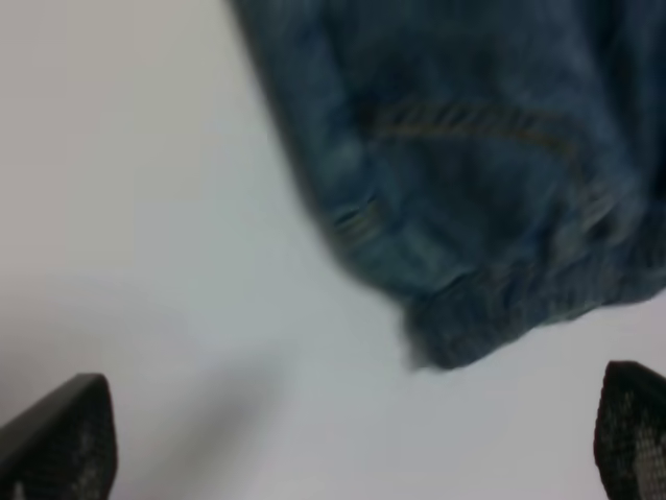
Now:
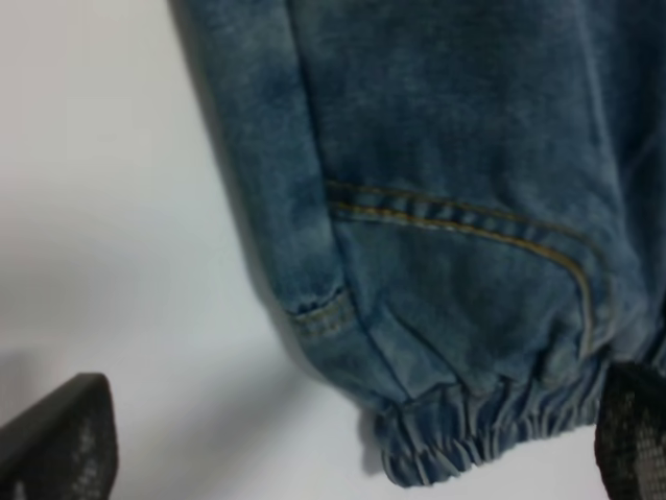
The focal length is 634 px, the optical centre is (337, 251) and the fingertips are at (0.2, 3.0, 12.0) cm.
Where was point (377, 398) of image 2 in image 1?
[413, 293]
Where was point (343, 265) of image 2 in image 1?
[373, 176]
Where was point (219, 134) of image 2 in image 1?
[266, 79]
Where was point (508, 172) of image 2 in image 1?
[496, 71]
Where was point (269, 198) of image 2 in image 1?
[310, 126]
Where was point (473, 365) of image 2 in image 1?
[489, 253]
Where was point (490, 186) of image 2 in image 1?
[483, 85]
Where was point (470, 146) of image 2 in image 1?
[463, 54]
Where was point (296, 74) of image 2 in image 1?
[320, 22]
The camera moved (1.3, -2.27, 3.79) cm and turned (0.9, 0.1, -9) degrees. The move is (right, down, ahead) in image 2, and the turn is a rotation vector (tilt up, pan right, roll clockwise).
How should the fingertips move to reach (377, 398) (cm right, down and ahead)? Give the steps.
Same point in image 1: (413, 293)
Lens distortion: small
Corrected for the turn = (413, 293) rotated by (-0.9, -0.1, 9) degrees = (404, 314)
Disparity in y = 314 - 398 = -84 px
Pixels from centre = 314 - 251 = 63 px
Depth = (focal length · move down - pixels from centre · move ahead) / disparity = (634 · (-2.27) - 63 · 3.79) / (-84) = (-1439.18 - 238.77) / (-84) = -1677.95 / (-84) = 20.0 cm
Right of the camera = (x - centre x) · depth / focal length = (377 - 337) · 20.0 / 634 = 1.3 cm
Down from the camera = (y - centre y) · depth / focal length = (398 - 251) · 20.0 / 634 = 4.6 cm
From the fingertips = (right, down, depth) - fingertips = (1.3, 4.6, 20.0) - (0.2, 3.0, 12.0) = (1.1, 1.6, 8.0) cm
Between the fingers? no
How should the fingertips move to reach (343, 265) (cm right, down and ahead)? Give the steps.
Same point in image 1: (373, 176)
Lens distortion: small
Corrected for the turn = (373, 176) rotated by (-0.9, -0.1, 9) degrees = (382, 192)
Disparity in y = 192 - 265 = -73 px
Pixels from centre = 192 - 251 = -59 px
Depth = (focal length · move down - pixels from centre · move ahead) / disparity = (634 · (-2.27) - (-59) · 3.79) / (-73) = (-1439.18 - (-223.61)) / (-73) = -1215.57 / (-73) = 16.7 cm
Right of the camera = (x - centre x) · depth / focal length = (343 - 337) · 16.7 / 634 = 0.2 cm
Down from the camera = (y - centre y) · depth / focal length = (265 - 251) · 16.7 / 634 = 0.4 cm
From the fingertips = (right, down, depth) - fingertips = (0.2, 0.4, 16.7) - (0.2, 3.0, 12.0) = (0.0, -2.6, 4.7) cm
Between the fingers? no
